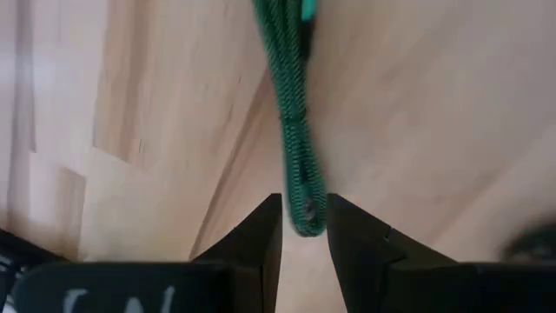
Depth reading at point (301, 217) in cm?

16.9

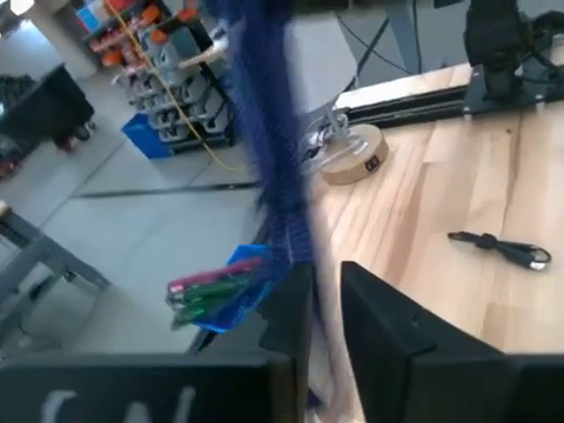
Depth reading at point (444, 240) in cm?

51.9

